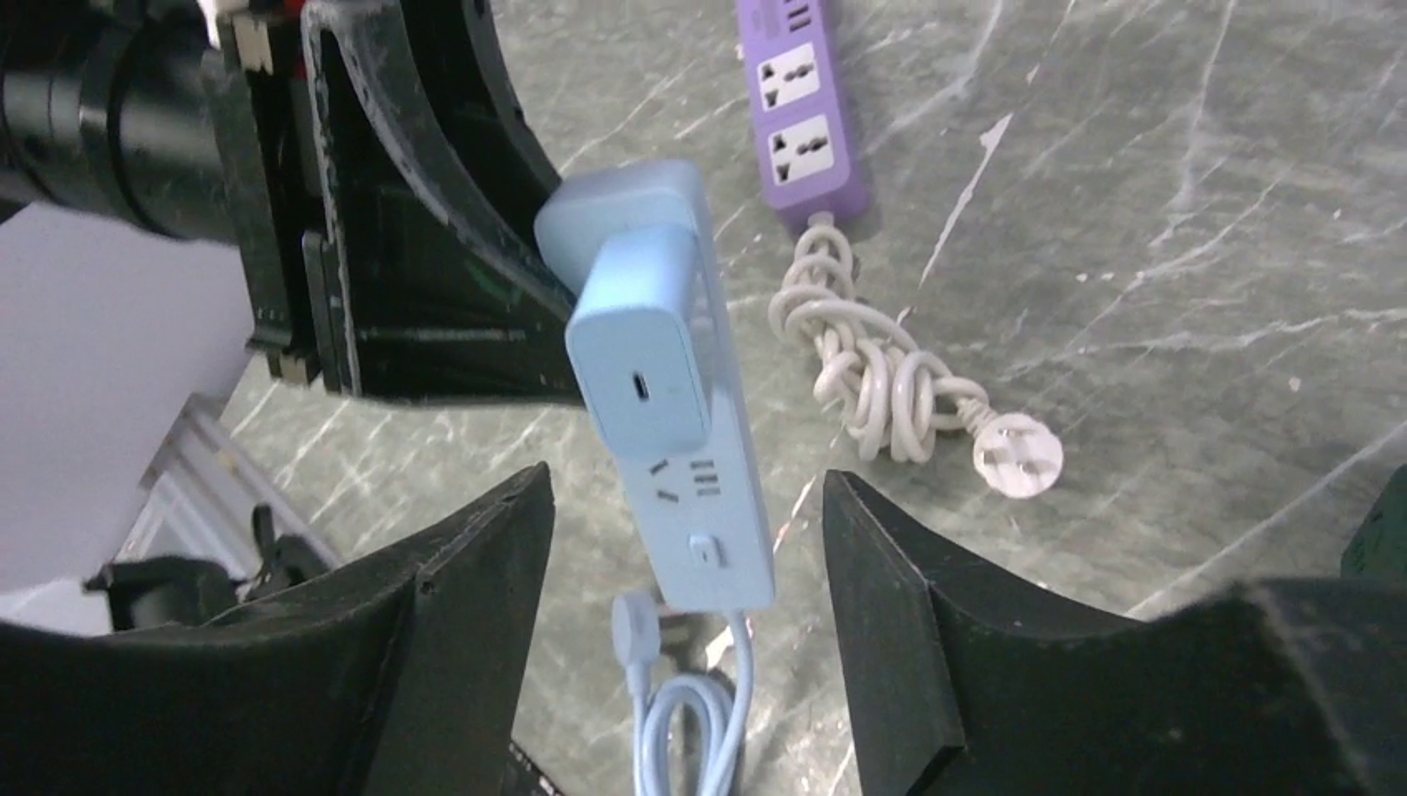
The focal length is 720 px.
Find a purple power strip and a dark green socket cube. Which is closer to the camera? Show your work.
Purple power strip: at (808, 165), depth ≈ 38.2 cm
Dark green socket cube: at (1374, 556), depth ≈ 23.4 cm
Comparison: 23.4 < 38.2
Closer: dark green socket cube
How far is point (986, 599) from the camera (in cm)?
7.9
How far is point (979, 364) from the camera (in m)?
0.347
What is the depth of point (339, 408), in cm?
55.4
